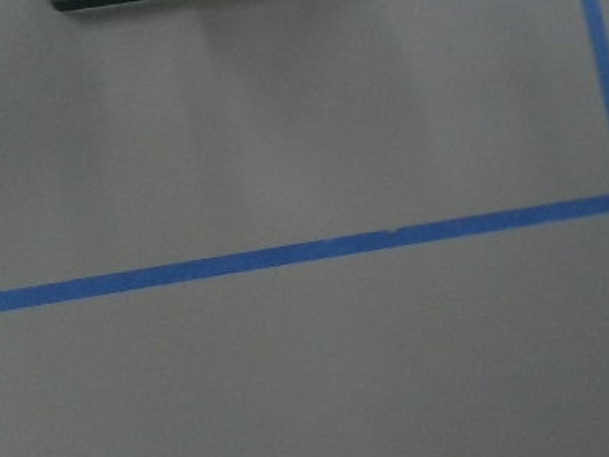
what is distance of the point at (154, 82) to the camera Close to 37.7 centimeters.
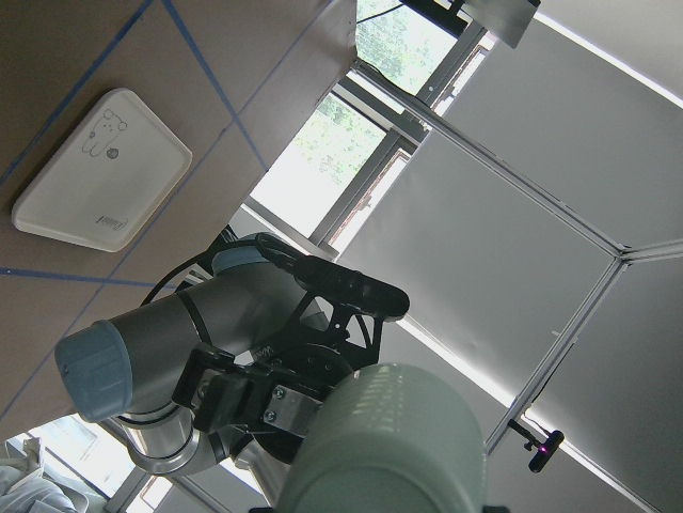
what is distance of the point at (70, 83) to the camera Close to 54.6 centimeters.
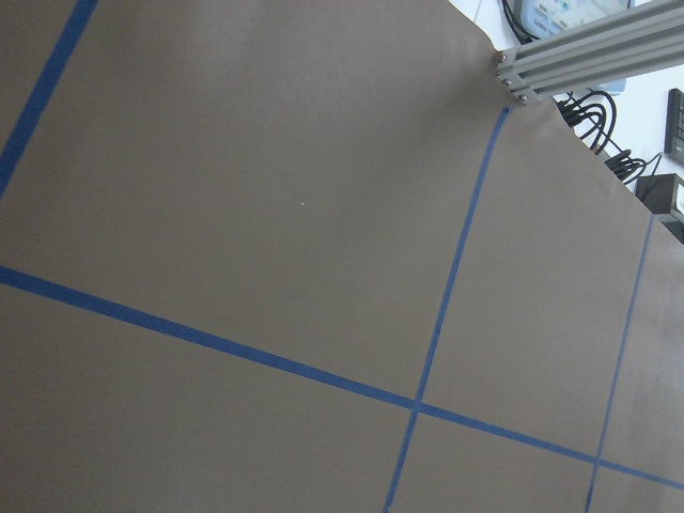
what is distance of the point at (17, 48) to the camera Close to 30.6 centimeters.
